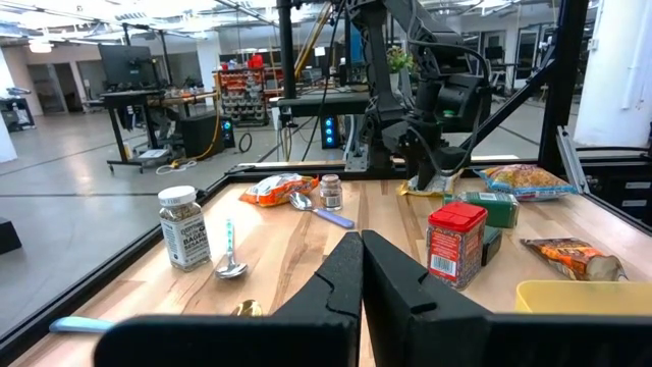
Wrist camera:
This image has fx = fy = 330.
**Question:** In image coordinates, is the small spice jar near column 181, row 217 located right or left of the lid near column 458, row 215?
[A] right
[B] left
**Answer:** [B] left

**Question:** Which side of the image would the lid move toward on its way to the light-blue handle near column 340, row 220, the left or the right?
[A] left
[B] right
**Answer:** [A] left

**Question:** To reach the light-blue handle, which is stationary, would the lid move closer to the camera or farther from the camera?
[A] closer
[B] farther
**Answer:** [B] farther

**Question:** i'm wondering: would 0.6 meters forward leave the fingertips short of the small spice jar?
[A] Yes
[B] No
**Answer:** [B] No

